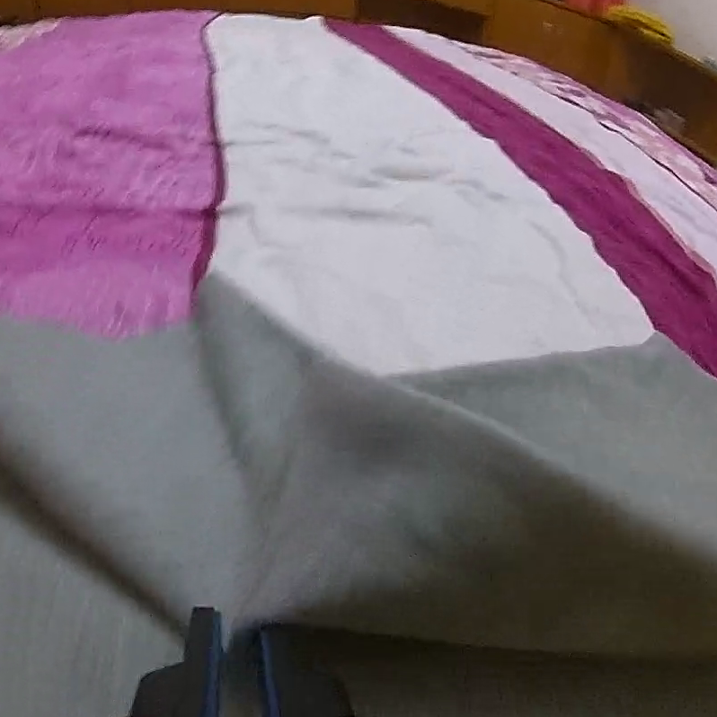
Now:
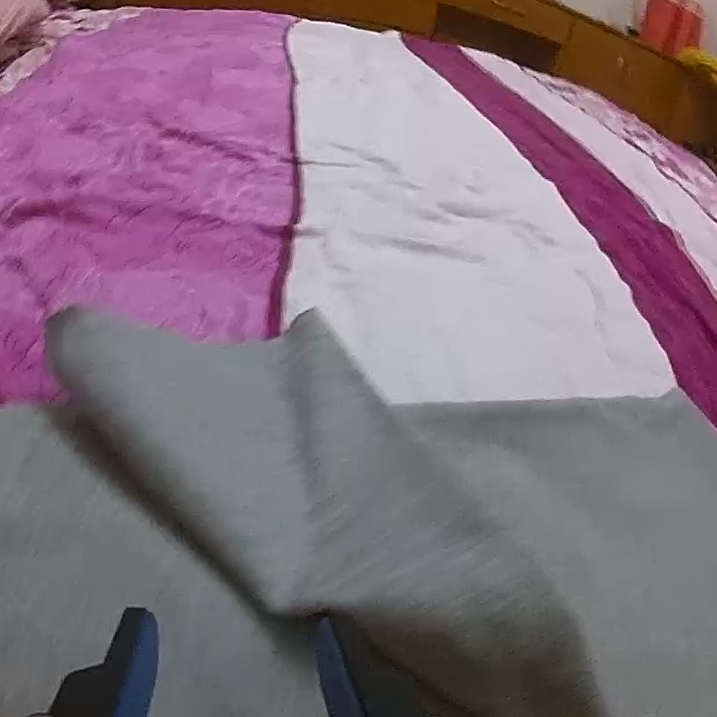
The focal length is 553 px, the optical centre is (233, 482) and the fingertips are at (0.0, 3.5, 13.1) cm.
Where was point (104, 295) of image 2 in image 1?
[6, 302]
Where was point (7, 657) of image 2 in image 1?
out of view
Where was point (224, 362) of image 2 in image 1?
[129, 353]
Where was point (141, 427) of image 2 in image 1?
[35, 443]
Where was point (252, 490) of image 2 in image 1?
[174, 501]
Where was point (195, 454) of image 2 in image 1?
[100, 466]
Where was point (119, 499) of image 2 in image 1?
[24, 534]
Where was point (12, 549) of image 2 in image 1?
out of view
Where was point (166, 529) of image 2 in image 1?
[82, 563]
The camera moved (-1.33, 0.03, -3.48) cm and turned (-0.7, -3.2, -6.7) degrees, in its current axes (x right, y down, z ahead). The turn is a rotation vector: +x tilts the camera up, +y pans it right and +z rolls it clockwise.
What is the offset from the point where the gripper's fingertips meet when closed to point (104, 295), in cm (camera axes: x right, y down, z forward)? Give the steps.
In image 1: (6, 302)
Lens distortion: too large to triangulate
Estimated depth ≈ 26.7 cm
Right of the camera ≈ -6.6 cm
Down from the camera ≈ -9.6 cm
Offset = (right, down, depth) - fingertips = (-6.6, -9.6, 26.7) - (0.0, 3.5, 13.1) = (-6.6, -13.1, 13.6) cm
Between the fingers? no
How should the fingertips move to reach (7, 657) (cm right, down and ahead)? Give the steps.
In image 1: out of view, so can't triangulate
Estimated depth ≈ 15.9 cm
Right of the camera ≈ -7.2 cm
Down from the camera ≈ 5.5 cm
Offset = (right, down, depth) - fingertips = (-7.2, 5.5, 15.9) - (0.0, 3.5, 13.1) = (-7.2, 2.0, 2.8) cm
Between the fingers? no
